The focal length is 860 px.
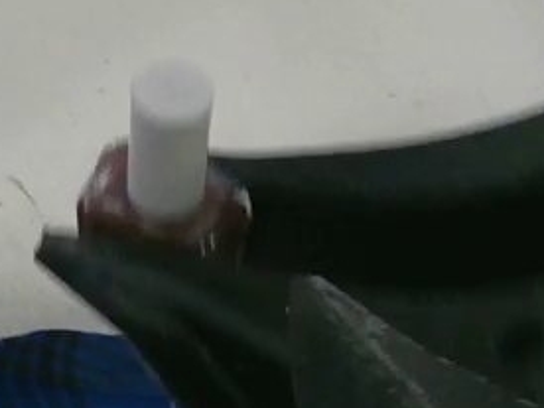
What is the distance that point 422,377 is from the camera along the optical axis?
0.099 meters

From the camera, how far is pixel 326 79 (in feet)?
1.736

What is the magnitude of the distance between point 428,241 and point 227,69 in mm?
318

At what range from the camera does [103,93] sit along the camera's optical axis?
0.427m

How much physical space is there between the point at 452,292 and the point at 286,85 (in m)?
0.342

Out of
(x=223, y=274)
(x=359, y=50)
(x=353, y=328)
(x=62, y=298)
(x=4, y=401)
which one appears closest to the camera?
(x=353, y=328)

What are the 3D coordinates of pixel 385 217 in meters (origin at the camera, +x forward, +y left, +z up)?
(0.181, -0.022, -0.003)

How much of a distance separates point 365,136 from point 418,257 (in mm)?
362

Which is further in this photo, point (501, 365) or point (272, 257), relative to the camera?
point (272, 257)

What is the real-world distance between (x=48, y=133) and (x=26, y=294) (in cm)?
7.9

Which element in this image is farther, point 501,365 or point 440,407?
point 501,365

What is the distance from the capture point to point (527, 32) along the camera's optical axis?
2.208 ft

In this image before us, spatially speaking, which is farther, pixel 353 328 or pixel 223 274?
pixel 223 274

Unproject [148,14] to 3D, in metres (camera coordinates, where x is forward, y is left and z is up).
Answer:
(0.455, 0.067, 0.102)

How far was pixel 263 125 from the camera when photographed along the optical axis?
0.490 m

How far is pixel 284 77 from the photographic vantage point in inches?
19.99

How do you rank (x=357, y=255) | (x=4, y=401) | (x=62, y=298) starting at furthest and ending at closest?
(x=62, y=298) → (x=4, y=401) → (x=357, y=255)

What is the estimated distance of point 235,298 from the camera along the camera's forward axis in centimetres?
16.6

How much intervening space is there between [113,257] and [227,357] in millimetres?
32

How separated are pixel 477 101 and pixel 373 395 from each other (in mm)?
544

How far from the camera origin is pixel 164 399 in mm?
370

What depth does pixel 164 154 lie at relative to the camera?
0.534 ft

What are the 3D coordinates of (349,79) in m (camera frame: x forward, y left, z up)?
(0.541, -0.046, 0.077)
